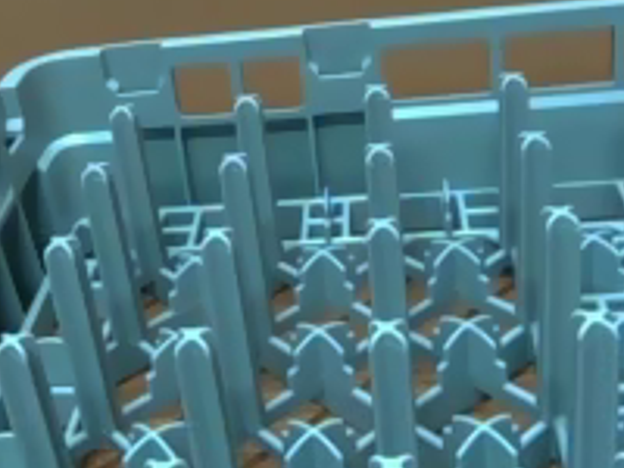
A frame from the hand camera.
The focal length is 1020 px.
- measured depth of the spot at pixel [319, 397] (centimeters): 38
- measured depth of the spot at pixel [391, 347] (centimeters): 29
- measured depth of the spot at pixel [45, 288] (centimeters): 42
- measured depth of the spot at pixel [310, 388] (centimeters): 37
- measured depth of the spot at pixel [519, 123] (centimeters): 43
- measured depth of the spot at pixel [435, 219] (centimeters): 46
